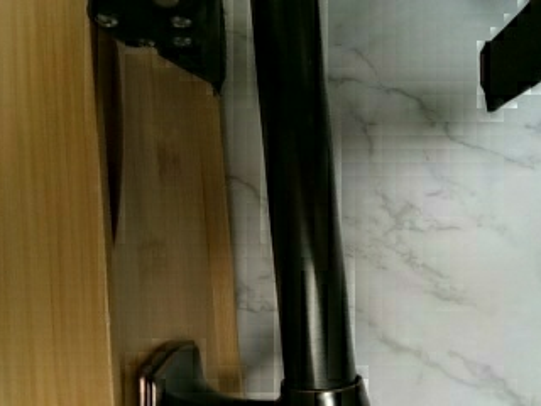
what's the gap in depth from point 41,134 to point 224,371
I need it in cm.
9.6cm.

Point 372,119 vs point 166,190, which is nearer the lens?
Point 166,190.

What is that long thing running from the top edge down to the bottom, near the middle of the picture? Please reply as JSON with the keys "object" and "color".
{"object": "shiny metal tube", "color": "black or dark bronze"}

Could you work out the distance between the point at 300,220 and point 97,224? I need it in cm.
6.0cm.

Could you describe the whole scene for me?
This is a close-up view with light brown wood on the left and a dark, glossy metal tube running down the middle, joined to a dark curved fitting near the bottom. Behind it is a pale surface with grey marble-like veins. Black parts, probably from the gripper, poke in at the top left and upper right.

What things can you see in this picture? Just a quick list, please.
wooden pieces, a dark metal tube, a marble-patterned surface, black gripper parts

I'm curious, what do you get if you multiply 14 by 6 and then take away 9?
75

How far does the camera sit from the point at 300,220? I need it in cm.
15.6cm.

